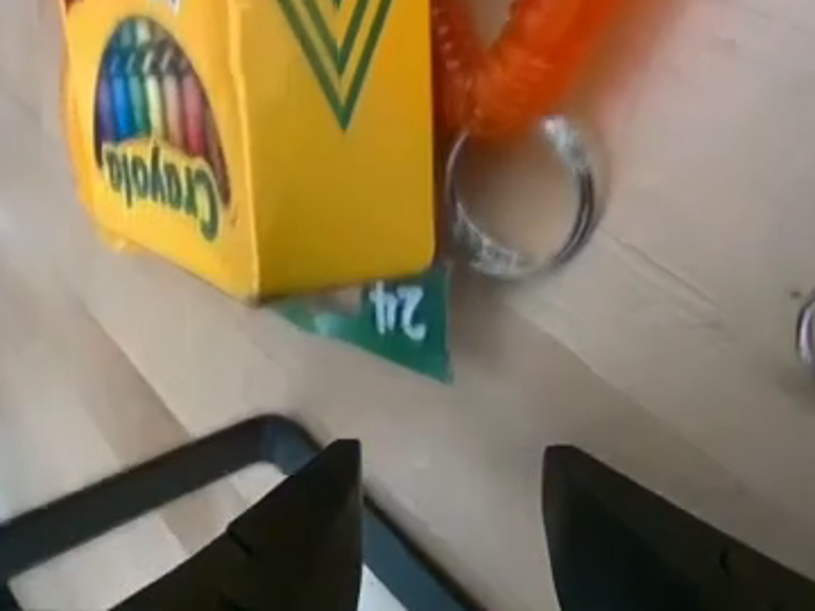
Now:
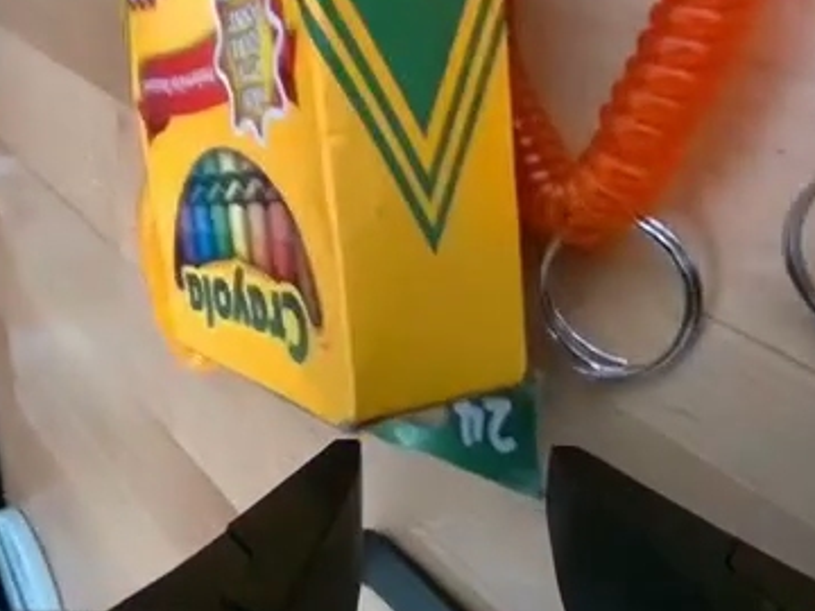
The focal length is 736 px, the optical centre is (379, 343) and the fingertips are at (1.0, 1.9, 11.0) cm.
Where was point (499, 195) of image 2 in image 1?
[411, 75]
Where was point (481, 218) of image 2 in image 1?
[392, 97]
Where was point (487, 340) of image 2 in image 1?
[395, 222]
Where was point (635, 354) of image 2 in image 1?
[528, 250]
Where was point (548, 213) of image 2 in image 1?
[458, 106]
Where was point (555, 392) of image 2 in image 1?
[459, 283]
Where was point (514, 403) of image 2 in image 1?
[425, 291]
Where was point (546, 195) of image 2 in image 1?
[457, 87]
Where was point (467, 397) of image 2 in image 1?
[379, 282]
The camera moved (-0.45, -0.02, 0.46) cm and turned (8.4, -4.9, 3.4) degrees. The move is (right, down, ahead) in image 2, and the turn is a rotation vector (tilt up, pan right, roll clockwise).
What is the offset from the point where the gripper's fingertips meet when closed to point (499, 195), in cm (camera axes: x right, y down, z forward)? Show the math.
Same point in image 1: (411, 75)
Lens distortion: small
With the camera's turn undone = (411, 75) rotated by (-8.4, 4.9, -3.4) degrees = (460, 187)
Disparity in x = 460 - 499 = -39 px
Pixels from centre = 460 - 379 = 81 px
Depth = (focal length × move right - pixels from centre × move ahead) / disparity = (736 × (-0.45) - 81 × 0.46) / (-39) = (-331.2 - 37.26) / (-39) = -368.46 / (-39) = 9.4 cm
Right of the camera = (x - centre x) × depth / focal length = (499 - 379) × 9.4 / 736 = 1.5 cm
Down from the camera = (y - centre y) × depth / focal length = (195 - 343) × 9.4 / 736 = -1.9 cm
From the fingertips = (right, down, depth) - fingertips = (1.5, -1.9, 9.4) - (1.0, 1.9, 11.0) = (0.5, -3.8, -1.6) cm
Between the fingers? no
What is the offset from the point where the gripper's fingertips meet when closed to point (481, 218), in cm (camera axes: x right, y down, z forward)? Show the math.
Same point in image 1: (392, 97)
Lens distortion: small
With the camera's turn undone = (392, 97) rotated by (-8.4, 4.9, -3.4) degrees = (443, 209)
Disparity in x = 443 - 481 = -38 px
Pixels from centre = 443 - 379 = 64 px
Depth = (focal length × move right - pixels from centre × move ahead) / disparity = (736 × (-0.45) - 64 × 0.46) / (-38) = (-331.2 - 29.44) / (-38) = -360.64 / (-38) = 9.5 cm
Right of the camera = (x - centre x) × depth / focal length = (481 - 379) × 9.5 / 736 = 1.3 cm
Down from the camera = (y - centre y) × depth / focal length = (218 - 343) × 9.5 / 736 = -1.6 cm
From the fingertips = (right, down, depth) - fingertips = (1.3, -1.6, 9.5) - (1.0, 1.9, 11.0) = (0.3, -3.5, -1.5) cm
Between the fingers? no
